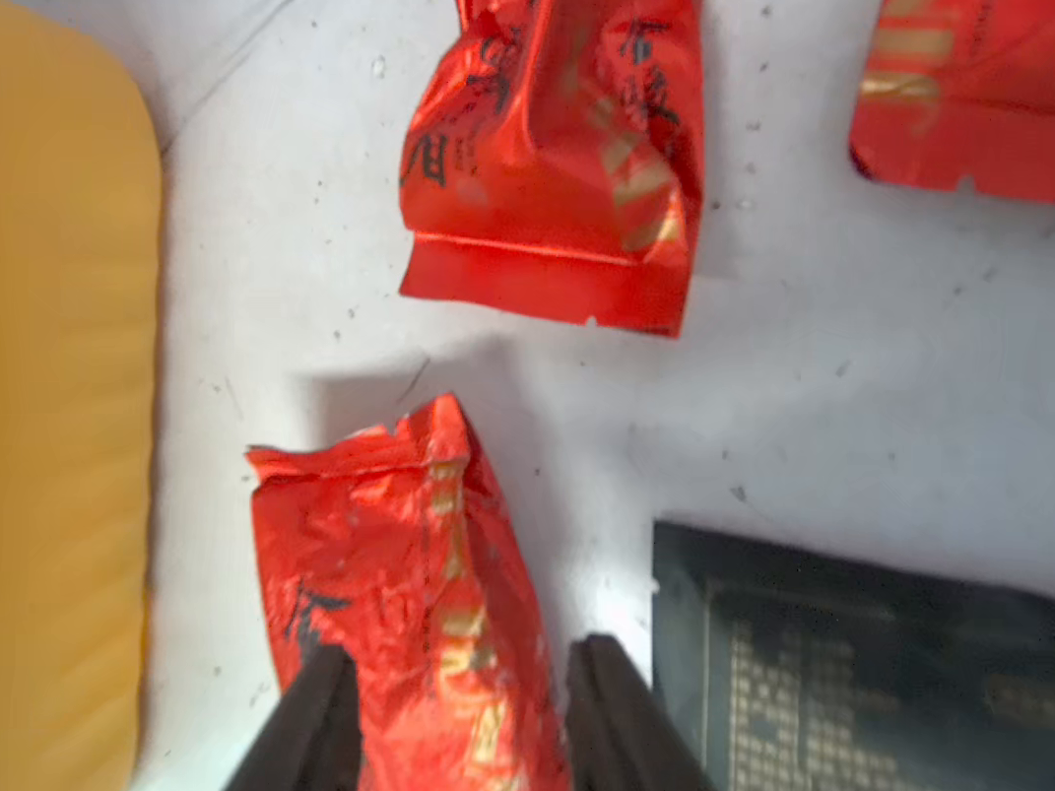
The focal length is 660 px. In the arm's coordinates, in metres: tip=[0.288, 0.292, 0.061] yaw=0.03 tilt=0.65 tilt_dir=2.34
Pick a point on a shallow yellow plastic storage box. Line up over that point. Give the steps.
Shallow yellow plastic storage box: at (27, 136)
Spot straight below the gripper: (545, 585)
Gap right in the image ≈ -0.100 m
Gap up in the image ≈ 0.082 m
Image right, in the arm's axes = (cos(yaw), sin(yaw)) = (cos(0.03), sin(0.03)) = (1.000, 0.030)
Image up, in the arm's axes = (-sin(yaw), cos(yaw)) = (-0.030, 1.000)
Move = gap right * image right + gap up * image up = -0.100 * (1.000, 0.030) + 0.082 * (-0.030, 1.000) = (-0.102, 0.079) m
Target = tip + move = (0.288, 0.292) + (-0.102, 0.079) = (0.186, 0.371) m
Length of the move = sqrt((-0.102)^2 + 0.079^2) = 0.129 m
Lined up already (within 0.02 m)? 0.129 >= 0.02, so no
